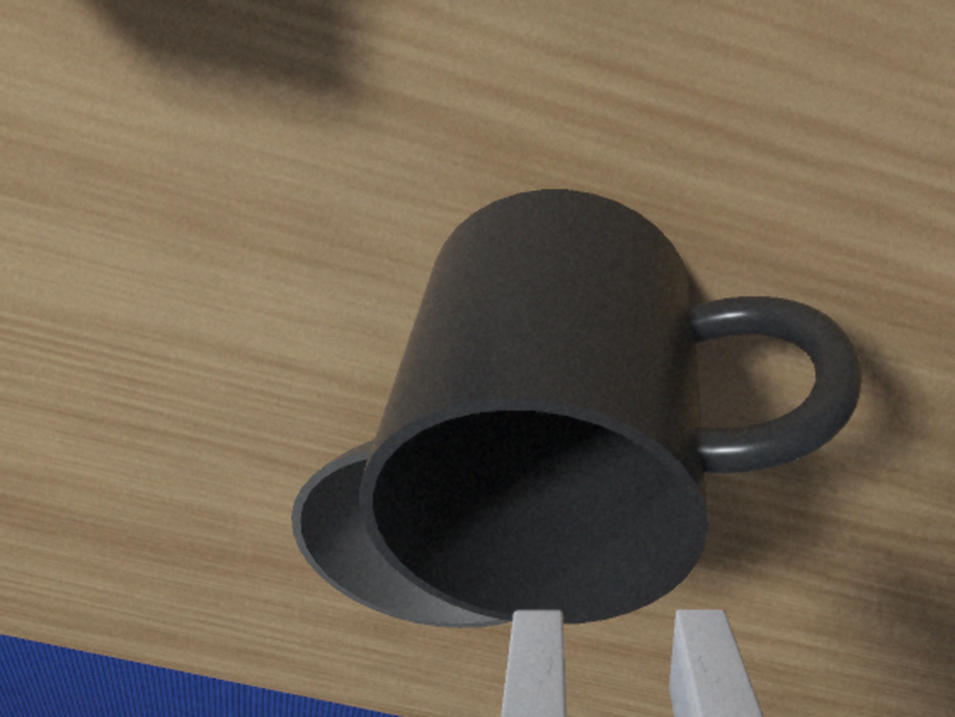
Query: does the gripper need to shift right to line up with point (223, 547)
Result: No.
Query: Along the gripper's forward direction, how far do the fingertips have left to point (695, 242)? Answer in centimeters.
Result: Roughly 12.4 cm.
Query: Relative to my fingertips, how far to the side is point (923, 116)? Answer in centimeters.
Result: 7.8 cm to the right.
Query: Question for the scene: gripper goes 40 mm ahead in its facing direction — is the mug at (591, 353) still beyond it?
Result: Yes.
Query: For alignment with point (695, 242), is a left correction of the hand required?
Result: No.
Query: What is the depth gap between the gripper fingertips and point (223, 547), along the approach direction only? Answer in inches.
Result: Roughly 7.0 in.
